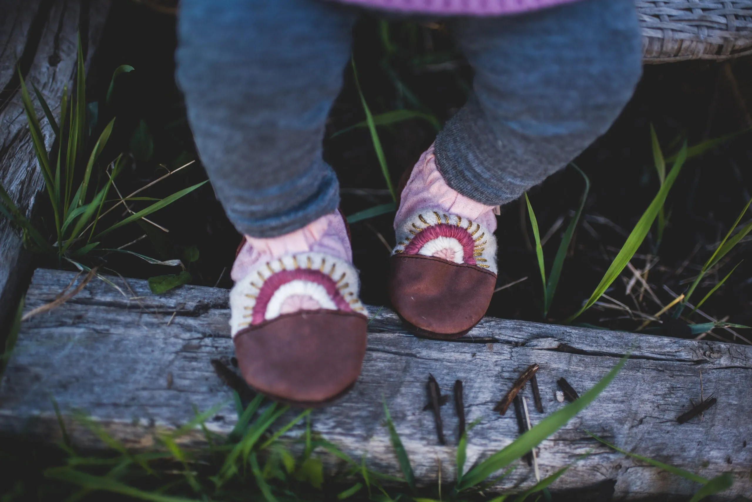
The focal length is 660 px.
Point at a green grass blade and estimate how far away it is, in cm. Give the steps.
Location: (634, 237)
Edges: (569, 322), (685, 145)
Size in pixels = sqrt((685 - 569)^2 + (322 - 145)^2) = 212 px
Physical size ≈ 11.9 cm
Depth = focal length * physical size / size in pixels = 660 * 11.9 / 212 = 37.0 cm
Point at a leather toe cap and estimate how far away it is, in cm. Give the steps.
Location: (303, 354)
Edges: (238, 365), (364, 346)
Size in pixels = sqrt((364 - 238)^2 + (365 - 346)^2) = 127 px
Physical size ≈ 5.9 cm
Depth = focal length * physical size / size in pixels = 660 * 5.9 / 127 = 30.7 cm
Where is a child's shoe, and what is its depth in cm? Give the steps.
Location: (299, 314)
Edges: (298, 230), (299, 404)
Size in pixels = sqrt((299 - 298)^2 + (404 - 230)^2) = 174 px
Physical size ≈ 8.3 cm
Depth = focal length * physical size / size in pixels = 660 * 8.3 / 174 = 31.5 cm
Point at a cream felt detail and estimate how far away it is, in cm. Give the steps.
Location: (293, 263)
Edges: (231, 299), (357, 272)
Size in pixels = sqrt((357 - 231)^2 + (299 - 272)^2) = 129 px
Physical size ≈ 6.3 cm
Depth = focal length * physical size / size in pixels = 660 * 6.3 / 129 = 32.2 cm
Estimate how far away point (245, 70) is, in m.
0.262
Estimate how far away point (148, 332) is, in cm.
33.7
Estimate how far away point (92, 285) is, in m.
0.347
